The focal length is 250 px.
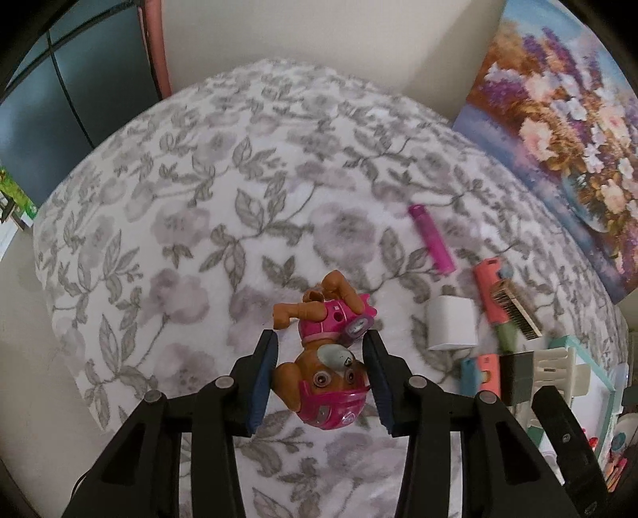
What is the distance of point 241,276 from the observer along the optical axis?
0.204 m

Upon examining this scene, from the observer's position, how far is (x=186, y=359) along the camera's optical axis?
0.559 feet

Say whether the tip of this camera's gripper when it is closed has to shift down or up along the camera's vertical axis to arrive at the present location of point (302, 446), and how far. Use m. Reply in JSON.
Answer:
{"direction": "down", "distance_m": 0.096}

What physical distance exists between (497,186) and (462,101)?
224 millimetres

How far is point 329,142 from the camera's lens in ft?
0.946

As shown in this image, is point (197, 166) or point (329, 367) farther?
point (197, 166)

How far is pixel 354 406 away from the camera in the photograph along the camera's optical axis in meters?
0.097

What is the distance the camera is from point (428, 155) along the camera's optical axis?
30.2 cm

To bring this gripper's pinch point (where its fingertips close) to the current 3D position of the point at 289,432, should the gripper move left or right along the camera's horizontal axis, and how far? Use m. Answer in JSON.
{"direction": "left", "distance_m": 0.021}

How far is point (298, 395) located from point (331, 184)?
21.9cm

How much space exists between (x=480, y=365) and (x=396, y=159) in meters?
0.262

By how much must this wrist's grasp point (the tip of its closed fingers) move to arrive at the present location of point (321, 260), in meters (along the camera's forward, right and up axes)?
(0.086, 0.003, 0.047)

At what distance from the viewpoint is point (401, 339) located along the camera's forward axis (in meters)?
0.193

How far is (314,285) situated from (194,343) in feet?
0.368

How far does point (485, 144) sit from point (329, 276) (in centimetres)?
43.8

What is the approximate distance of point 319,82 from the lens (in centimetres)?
37.9

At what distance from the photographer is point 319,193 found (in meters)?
0.247

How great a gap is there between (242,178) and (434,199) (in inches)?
8.89

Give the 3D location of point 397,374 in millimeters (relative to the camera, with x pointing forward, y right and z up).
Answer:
(83, 30, -38)

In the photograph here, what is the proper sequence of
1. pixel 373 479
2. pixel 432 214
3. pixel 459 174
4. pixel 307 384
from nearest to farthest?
pixel 307 384, pixel 373 479, pixel 432 214, pixel 459 174

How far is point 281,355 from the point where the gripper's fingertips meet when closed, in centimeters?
6.4

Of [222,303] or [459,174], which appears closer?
[222,303]

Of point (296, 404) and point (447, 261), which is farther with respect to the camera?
point (447, 261)

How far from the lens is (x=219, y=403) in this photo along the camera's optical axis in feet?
0.219

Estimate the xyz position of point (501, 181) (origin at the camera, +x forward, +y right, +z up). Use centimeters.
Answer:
(30.6, 30.9, 15.7)

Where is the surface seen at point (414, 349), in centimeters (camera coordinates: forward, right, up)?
(19.0, 8.2, -6.4)

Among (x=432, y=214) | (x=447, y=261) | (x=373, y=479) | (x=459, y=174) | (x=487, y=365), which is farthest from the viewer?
(x=459, y=174)
